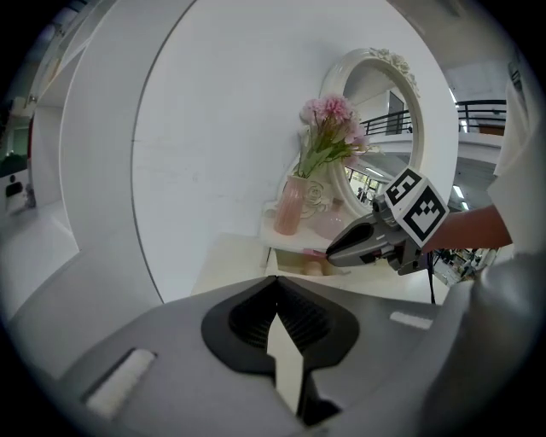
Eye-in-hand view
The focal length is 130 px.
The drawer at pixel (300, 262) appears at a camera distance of 298 mm.
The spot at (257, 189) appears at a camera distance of 375 mm.
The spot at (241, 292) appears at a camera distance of 76 mm.
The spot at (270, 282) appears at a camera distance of 95 mm.
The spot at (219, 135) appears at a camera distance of 311 mm.
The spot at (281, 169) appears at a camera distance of 363 mm.
